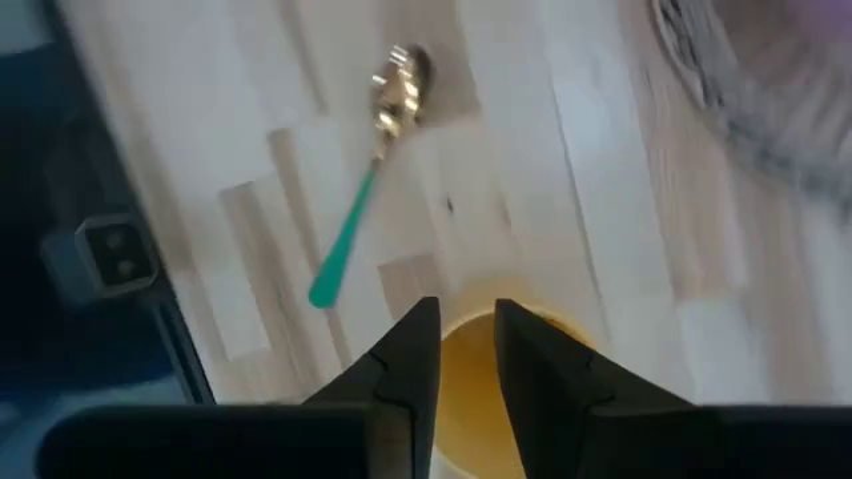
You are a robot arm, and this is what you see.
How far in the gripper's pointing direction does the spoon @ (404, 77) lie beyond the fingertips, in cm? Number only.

18.3

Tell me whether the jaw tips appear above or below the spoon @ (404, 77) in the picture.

below

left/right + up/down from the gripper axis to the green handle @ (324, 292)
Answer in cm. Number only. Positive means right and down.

[-7.9, 7.6]

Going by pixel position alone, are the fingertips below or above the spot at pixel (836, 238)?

below

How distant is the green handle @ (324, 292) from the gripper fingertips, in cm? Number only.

19.3

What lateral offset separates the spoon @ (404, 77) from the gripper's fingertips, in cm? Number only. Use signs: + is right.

-2.5

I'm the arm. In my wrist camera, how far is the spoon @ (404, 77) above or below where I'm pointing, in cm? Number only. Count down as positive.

-5.6

